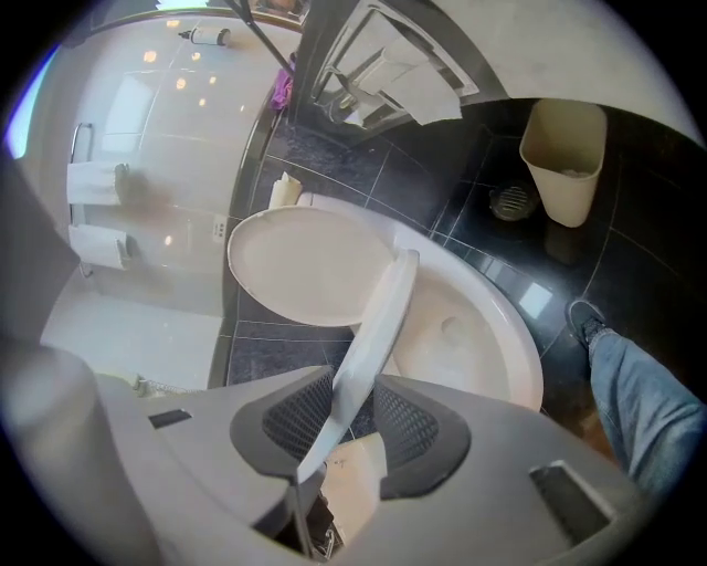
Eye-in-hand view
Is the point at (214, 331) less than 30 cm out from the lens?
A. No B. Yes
A. No
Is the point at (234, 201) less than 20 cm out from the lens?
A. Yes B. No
B. No
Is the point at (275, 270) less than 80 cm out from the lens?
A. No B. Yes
B. Yes
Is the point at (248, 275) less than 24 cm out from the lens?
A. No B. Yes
A. No
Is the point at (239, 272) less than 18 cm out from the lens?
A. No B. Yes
A. No
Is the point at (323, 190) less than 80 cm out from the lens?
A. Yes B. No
A. Yes
